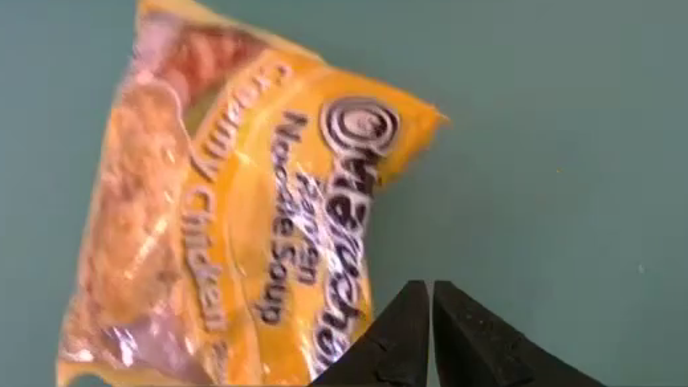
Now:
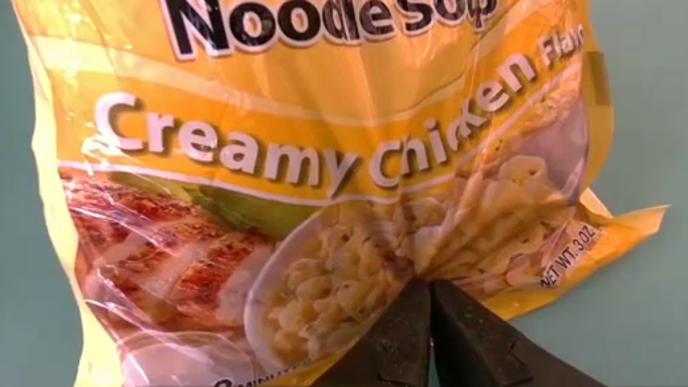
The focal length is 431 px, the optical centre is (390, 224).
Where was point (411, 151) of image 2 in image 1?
out of view
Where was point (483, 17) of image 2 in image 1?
out of view
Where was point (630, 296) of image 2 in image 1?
out of view
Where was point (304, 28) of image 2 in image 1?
out of view
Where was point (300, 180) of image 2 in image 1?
out of view
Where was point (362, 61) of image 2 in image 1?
out of view
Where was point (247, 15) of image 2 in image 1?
out of view
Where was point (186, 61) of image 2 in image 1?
out of view
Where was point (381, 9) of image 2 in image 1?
out of view
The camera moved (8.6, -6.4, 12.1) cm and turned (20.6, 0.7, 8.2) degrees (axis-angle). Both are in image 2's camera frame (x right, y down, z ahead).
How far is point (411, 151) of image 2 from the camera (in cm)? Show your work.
Match in image 1: out of view, so can't triangulate
Depth by eye: about 9.0 cm
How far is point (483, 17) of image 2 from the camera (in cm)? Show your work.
Match in image 1: out of view, so can't triangulate
Depth by eye: about 8.7 cm
